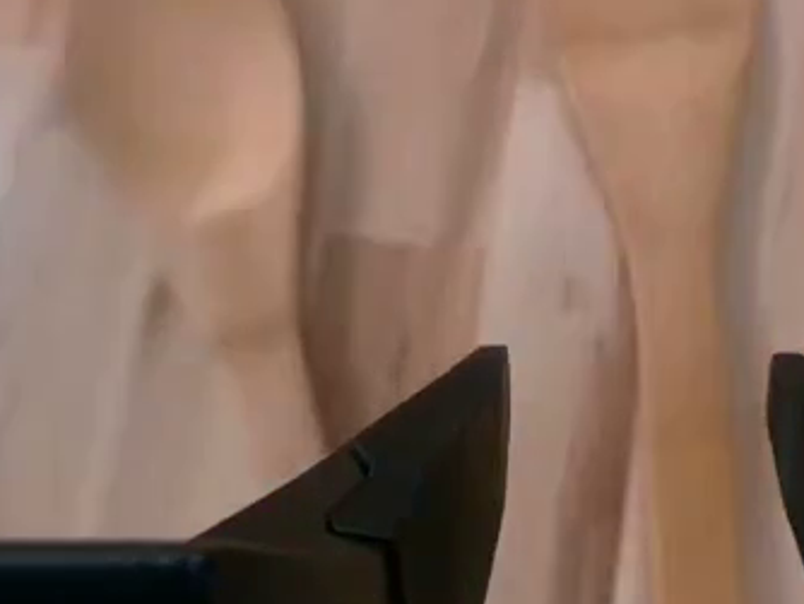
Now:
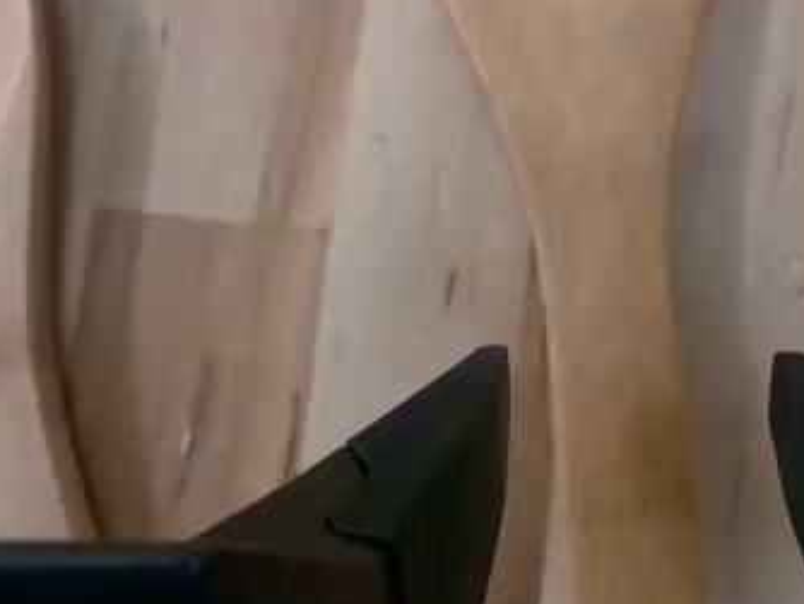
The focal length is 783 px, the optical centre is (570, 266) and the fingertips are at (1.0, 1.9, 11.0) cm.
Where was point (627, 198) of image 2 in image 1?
[687, 239]
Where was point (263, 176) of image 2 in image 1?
[441, 215]
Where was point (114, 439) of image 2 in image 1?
[341, 389]
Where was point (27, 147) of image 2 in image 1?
[291, 192]
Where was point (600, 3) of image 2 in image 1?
[672, 111]
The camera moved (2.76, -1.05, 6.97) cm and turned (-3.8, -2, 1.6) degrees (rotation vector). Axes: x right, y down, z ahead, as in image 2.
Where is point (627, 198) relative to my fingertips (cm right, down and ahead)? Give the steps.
Match in image 1: (687, 239)
Lens distortion: small
With the camera's turn undone = (687, 239) rotated by (3.8, 2, -1.6) degrees = (714, 183)
Shift in x = 714 − 627 = 87 px
Pixels from centre = 714 − 570 = 144 px
Depth = (focal length × move right − pixels from centre × move ahead) ÷ shift = (783 × 2.76 − 144 × 6.97) ÷ 87 = (2161.08 − 1003.68) ÷ 87 = 1157.4 ÷ 87 = 13.3 cm
Right of the camera = (x − centre x) × depth ÷ focal length = (627 − 570) × 13.3 ÷ 783 = 1.0 cm
Down from the camera = (y − centre y) × depth ÷ focal length = (198 − 266) × 13.3 ÷ 783 = -1.2 cm
From the fingertips = (right, down, depth) − fingertips = (1.0, -1.2, 13.3) − (1.0, 1.9, 11.0) = (0.0, -3.1, 2.3) cm
Between the fingers? no
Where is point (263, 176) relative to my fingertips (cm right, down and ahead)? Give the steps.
Match in image 1: (441, 215)
Lens distortion: small
With the camera's turn undone = (441, 215) rotated by (3.8, 2, -1.6) degrees = (466, 166)
Shift in x = 466 − 263 = 203 px
Pixels from centre = 466 − 570 = -104 px
Depth = (focal length × move right − pixels from centre × move ahead) ÷ shift = (783 × 2.76 − (-104) × 6.97) ÷ 203 = (2161.08 − (-724.88)) ÷ 203 = 2885.96 ÷ 203 = 14.2 cm
Right of the camera = (x − centre x) × depth ÷ focal length = (263 − 570) × 14.2 ÷ 783 = -5.6 cm
Down from the camera = (y − centre y) × depth ÷ focal length = (176 − 266) × 14.2 ÷ 783 = -1.6 cm
From the fingertips = (right, down, depth) − fingertips = (-5.6, -1.6, 14.2) − (1.0, 1.9, 11.0) = (-6.6, -3.5, 3.2) cm
Between the fingers? no
